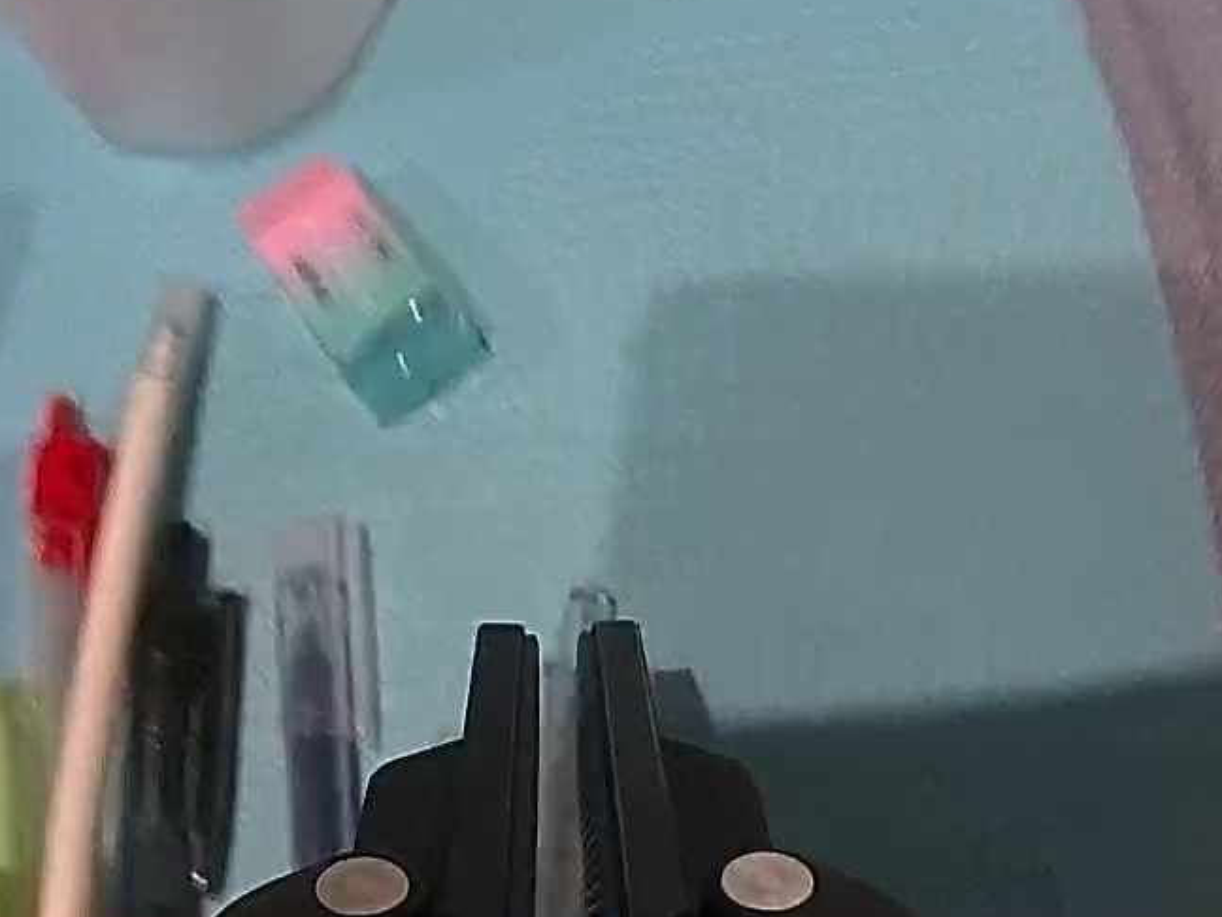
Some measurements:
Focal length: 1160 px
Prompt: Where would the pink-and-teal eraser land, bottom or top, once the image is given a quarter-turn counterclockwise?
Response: Bottom.

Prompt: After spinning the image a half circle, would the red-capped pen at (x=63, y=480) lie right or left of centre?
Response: Right.

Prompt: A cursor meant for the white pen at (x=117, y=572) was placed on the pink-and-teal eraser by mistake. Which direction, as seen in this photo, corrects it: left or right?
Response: Left.

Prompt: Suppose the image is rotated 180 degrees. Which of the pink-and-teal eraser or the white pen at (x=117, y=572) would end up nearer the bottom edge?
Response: The pink-and-teal eraser.

